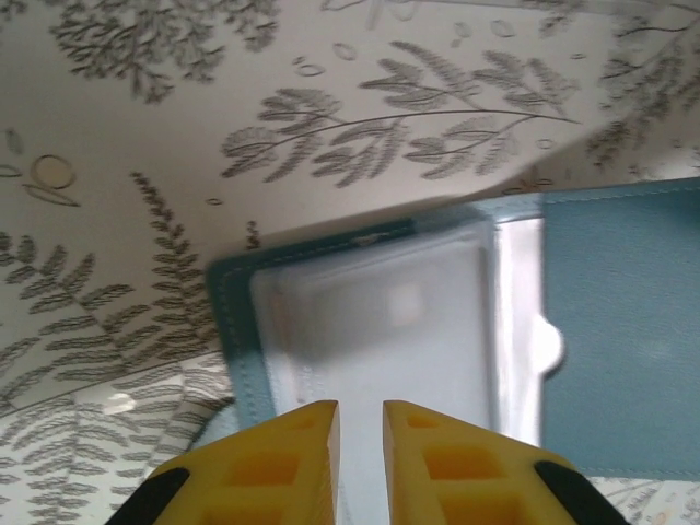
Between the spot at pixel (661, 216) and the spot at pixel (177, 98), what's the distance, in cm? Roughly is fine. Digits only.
13
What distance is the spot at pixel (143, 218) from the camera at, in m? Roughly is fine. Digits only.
0.10
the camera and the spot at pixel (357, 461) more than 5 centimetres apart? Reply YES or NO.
YES.
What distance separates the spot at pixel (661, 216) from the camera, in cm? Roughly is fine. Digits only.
12
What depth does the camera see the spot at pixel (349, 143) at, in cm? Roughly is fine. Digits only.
11
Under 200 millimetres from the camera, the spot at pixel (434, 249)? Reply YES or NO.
YES.
